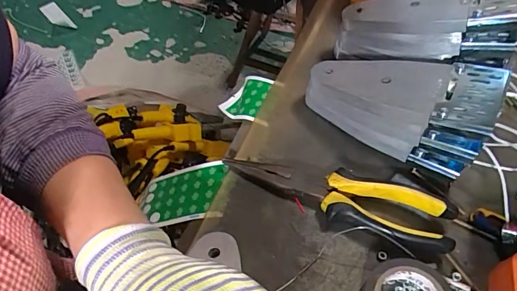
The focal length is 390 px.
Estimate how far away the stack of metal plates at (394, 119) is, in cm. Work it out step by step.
Opposite edges: (304, 99), (494, 126)
Real span across the view: about 17.3 cm
Span in the image = sqrt((494 - 304)^2 + (126 - 99)^2) = 192 px
Depth = focal length * real span / span in the image = 390 * 17.3 / 192 = 35.1 cm
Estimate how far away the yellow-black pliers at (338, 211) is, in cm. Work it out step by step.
Opposite edges: (226, 164), (452, 239)
Real span across the view: about 19.7 cm
Span in the image = sqrt((452 - 226)^2 + (239 - 164)^2) = 238 px
Depth = focal length * real span / span in the image = 390 * 19.7 / 238 = 32.3 cm
